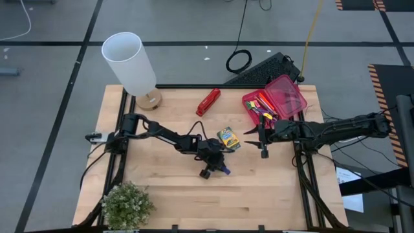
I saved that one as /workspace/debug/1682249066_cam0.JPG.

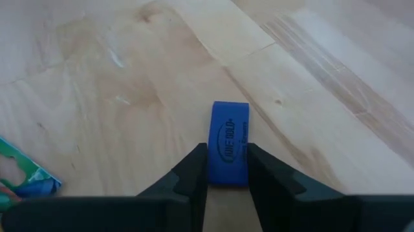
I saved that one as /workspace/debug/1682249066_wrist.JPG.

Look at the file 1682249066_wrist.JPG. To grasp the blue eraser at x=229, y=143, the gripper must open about 1.9 centimeters.
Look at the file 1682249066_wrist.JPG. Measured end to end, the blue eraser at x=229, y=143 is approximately 4.3 centimeters.
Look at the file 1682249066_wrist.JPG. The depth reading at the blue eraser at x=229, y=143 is 10.3 centimeters.
